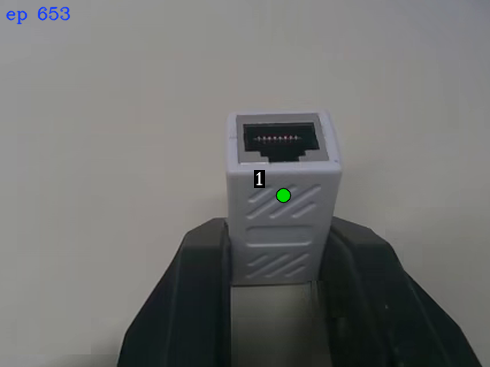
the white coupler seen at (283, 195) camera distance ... 3 inches
